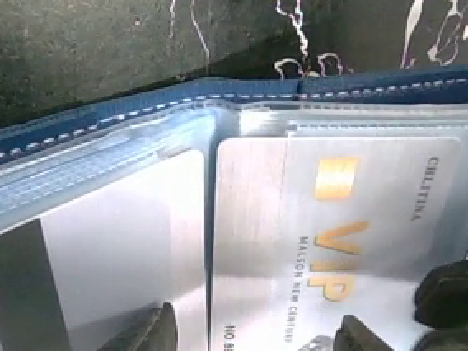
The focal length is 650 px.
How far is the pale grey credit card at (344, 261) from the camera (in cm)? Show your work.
Actual size ≈ 6.1 cm
Opposite edges: (212, 265), (456, 259)
Size in the image = sqrt((456 - 212)^2 + (265 - 259)^2) = 244 px
Distance from the camera = focal length * actual size / size in the image = 650 * 6.1 / 244 = 16.2 cm
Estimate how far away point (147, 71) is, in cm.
12.3
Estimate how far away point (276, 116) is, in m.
0.133
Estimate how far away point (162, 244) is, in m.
0.139
